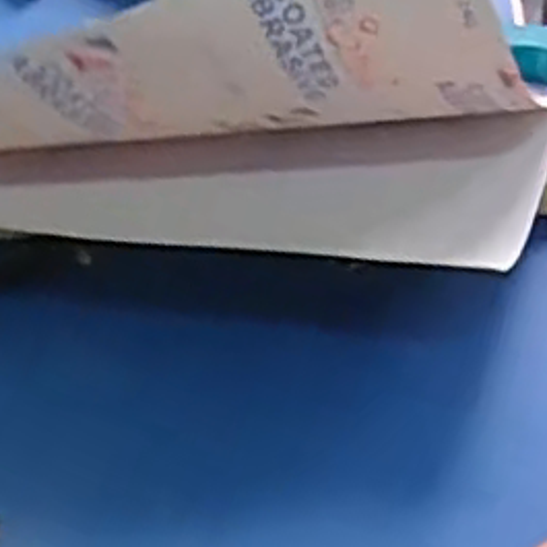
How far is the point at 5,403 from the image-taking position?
18.54 inches

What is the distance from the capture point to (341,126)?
540 millimetres

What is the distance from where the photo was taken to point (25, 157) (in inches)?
22.34

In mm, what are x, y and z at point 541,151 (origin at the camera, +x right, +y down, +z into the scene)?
(115, -52, 528)

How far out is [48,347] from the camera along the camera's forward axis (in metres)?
0.476

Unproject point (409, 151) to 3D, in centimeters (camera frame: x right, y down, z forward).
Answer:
(5.9, -5.3, 54.0)

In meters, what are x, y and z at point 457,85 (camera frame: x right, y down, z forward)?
(0.073, -0.074, 0.488)

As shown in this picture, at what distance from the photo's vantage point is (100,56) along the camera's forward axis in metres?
0.485

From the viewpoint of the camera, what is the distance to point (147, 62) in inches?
19.16

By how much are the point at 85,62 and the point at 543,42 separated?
0.224 metres

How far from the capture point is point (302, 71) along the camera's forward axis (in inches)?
19.11

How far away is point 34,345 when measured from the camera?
1.579 ft

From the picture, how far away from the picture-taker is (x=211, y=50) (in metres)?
0.483
